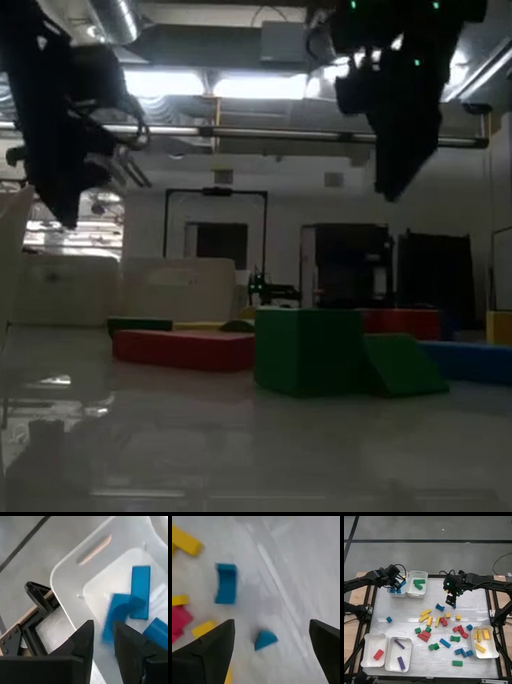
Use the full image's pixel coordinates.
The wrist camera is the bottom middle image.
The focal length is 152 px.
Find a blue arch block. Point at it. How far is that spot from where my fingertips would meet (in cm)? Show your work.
Where the fingertips would meet: pixel (271, 625), depth ≈ 10.9 cm
Blue arch block: pixel (226, 583), depth ≈ 24.5 cm
Forward = object depth − fingertip depth = 24.5 − 10.9 = 13.6 cm
Right of the fingertips ≈ -6.0 cm
Down from the fingertips ≈ -4.4 cm
Total distance = √(forward² + right² + down²) = √(13.6² + (-6.0)² + (-4.4)²) = 15.5 cm
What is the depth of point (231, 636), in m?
0.092
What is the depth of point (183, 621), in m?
0.228
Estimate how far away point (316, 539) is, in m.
0.259
